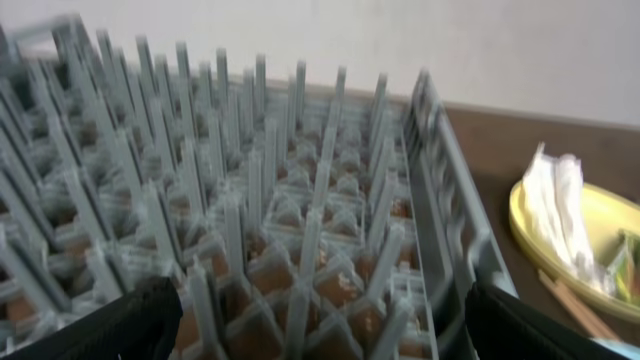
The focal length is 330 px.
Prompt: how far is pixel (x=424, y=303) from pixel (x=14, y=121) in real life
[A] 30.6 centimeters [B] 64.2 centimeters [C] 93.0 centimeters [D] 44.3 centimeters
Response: [D]

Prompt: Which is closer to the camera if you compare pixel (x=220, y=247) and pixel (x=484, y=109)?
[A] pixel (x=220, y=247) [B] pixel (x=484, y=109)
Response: [A]

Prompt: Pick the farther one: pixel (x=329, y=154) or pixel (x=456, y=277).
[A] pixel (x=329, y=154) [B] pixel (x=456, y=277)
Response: [A]

